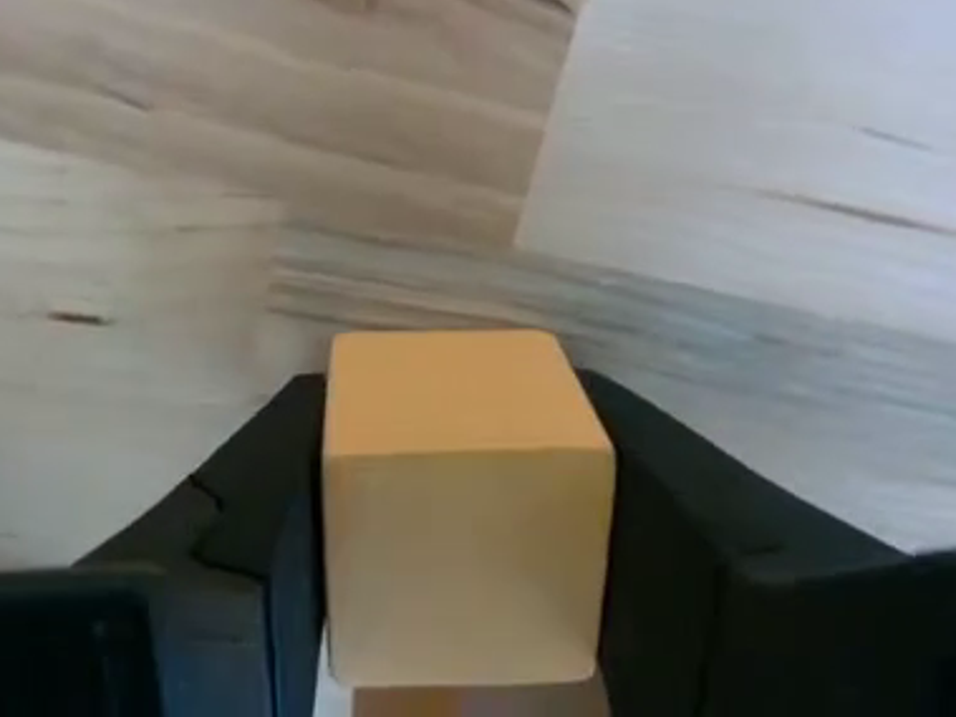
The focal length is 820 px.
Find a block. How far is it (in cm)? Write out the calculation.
Pixel: (465, 440)
Edges: (324, 508), (611, 508)
Size in the image = 611 - 324 = 287 px
Actual size ≈ 2.9 cm
Depth = focal length · actual size / size in the image = 820 · 2.9 / 287 = 8.3 cm
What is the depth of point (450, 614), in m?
0.085
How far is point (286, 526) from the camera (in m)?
0.070
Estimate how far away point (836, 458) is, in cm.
11.4
